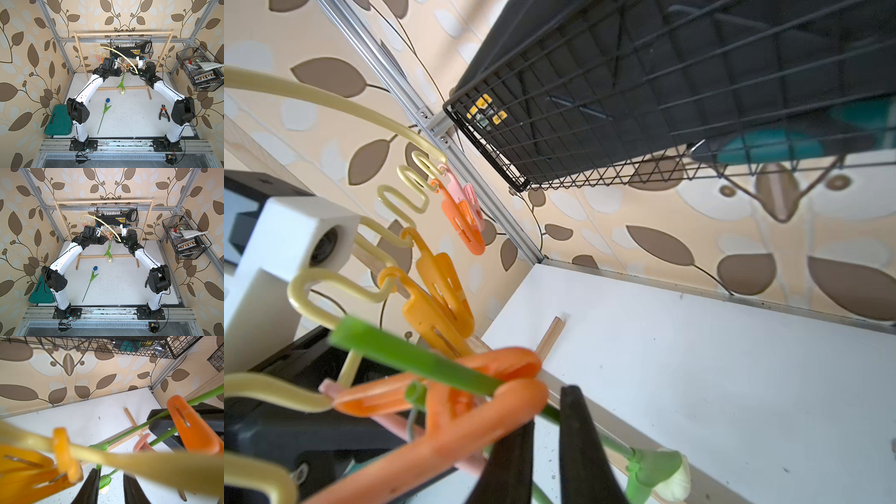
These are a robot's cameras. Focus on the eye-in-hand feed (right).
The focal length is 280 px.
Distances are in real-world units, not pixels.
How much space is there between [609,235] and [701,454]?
306 mm

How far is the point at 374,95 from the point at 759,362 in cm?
78.6

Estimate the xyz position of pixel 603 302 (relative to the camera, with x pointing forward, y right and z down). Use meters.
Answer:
(0.566, 0.084, 0.093)

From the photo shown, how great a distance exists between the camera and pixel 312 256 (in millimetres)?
109

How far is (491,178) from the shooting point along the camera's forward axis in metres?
0.66

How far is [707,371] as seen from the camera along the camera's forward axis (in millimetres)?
385

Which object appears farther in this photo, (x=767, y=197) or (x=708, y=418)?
(x=708, y=418)

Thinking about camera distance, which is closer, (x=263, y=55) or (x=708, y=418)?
(x=708, y=418)

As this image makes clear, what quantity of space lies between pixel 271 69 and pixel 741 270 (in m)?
0.81

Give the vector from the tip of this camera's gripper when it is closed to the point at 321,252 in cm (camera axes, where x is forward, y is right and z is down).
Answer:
(1.6, -9.4, -4.9)

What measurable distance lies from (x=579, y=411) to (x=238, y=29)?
750mm

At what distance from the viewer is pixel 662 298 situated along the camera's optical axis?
50.0cm

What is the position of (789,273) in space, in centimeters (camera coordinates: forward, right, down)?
(34.2, 26.1, 2.4)

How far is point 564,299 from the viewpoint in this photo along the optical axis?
0.64m

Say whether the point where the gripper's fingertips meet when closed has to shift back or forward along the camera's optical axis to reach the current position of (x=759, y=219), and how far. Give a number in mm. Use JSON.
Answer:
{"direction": "forward", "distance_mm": 219}

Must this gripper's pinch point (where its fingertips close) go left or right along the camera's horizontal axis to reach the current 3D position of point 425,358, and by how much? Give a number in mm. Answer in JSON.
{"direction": "left", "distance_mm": 28}

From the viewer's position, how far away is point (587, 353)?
50.7 cm

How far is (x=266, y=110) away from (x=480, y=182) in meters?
0.40

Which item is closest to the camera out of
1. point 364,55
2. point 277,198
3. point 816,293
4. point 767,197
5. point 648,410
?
point 277,198

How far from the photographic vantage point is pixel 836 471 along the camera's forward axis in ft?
0.90

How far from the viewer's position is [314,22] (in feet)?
1.59

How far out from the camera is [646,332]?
47.2cm

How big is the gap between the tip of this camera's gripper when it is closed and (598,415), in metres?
0.38

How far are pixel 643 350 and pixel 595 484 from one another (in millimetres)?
419

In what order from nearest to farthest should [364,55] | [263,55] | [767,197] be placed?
[767,197]
[263,55]
[364,55]

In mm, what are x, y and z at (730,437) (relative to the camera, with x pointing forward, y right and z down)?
(328, 186, 191)
